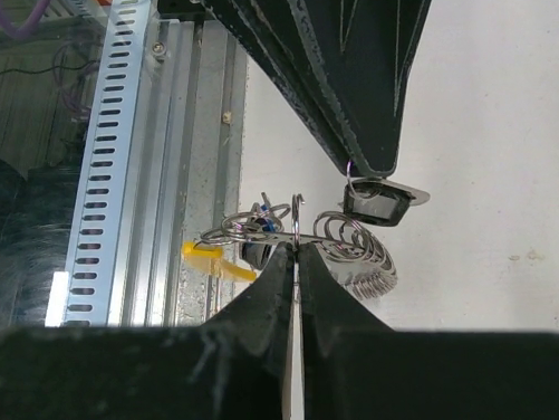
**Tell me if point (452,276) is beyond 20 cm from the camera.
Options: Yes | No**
Yes

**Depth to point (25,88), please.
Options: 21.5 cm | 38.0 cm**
38.0 cm

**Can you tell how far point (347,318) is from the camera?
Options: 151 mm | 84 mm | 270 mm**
84 mm

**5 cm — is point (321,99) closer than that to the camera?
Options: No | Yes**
No

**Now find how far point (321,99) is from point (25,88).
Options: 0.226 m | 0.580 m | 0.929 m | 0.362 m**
0.362 m

